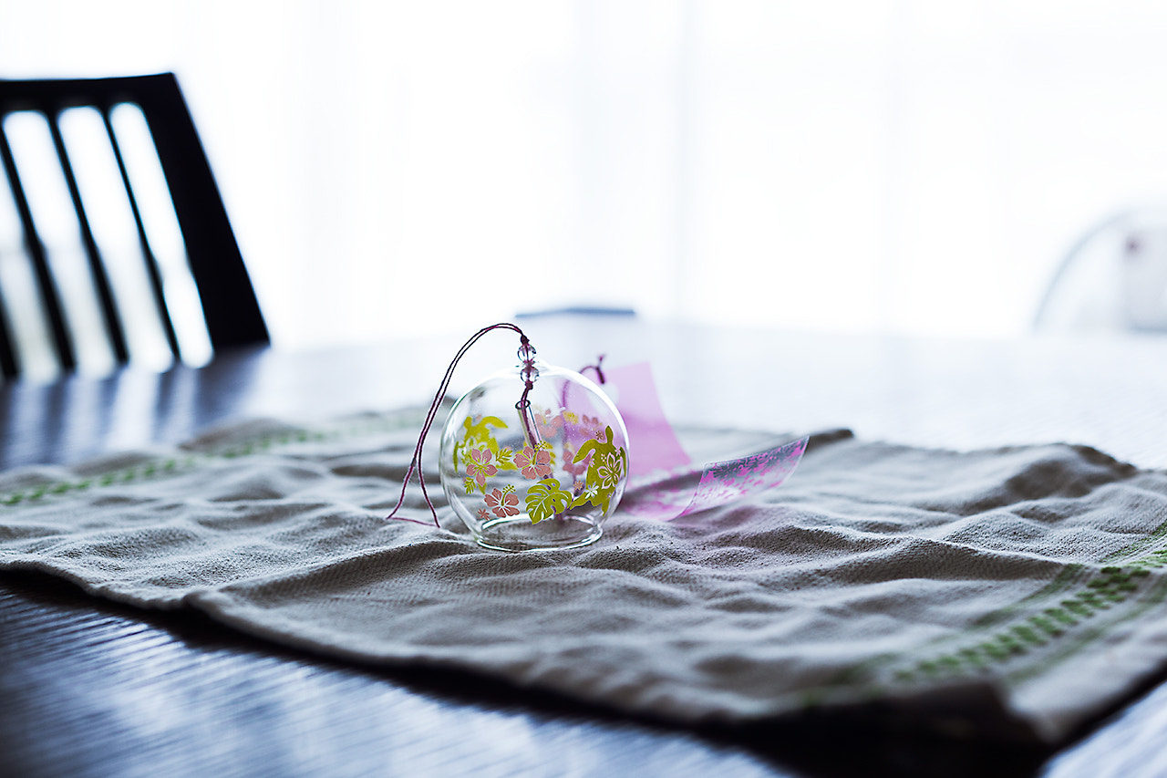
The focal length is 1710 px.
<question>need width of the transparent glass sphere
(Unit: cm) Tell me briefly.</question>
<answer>Edge to edge, the transparent glass sphere spans 8.0 cm.</answer>
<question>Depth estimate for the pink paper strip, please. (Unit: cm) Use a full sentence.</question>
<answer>The camera sees the pink paper strip at a depth of 87.5 cm.</answer>
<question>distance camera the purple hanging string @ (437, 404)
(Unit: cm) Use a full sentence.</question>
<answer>Judging by eye, the purple hanging string @ (437, 404) is 74.6 cm from the camera.</answer>
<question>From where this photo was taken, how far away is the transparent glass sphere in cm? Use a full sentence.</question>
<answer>The transparent glass sphere lies at roughly 72.6 cm from the camera.</answer>
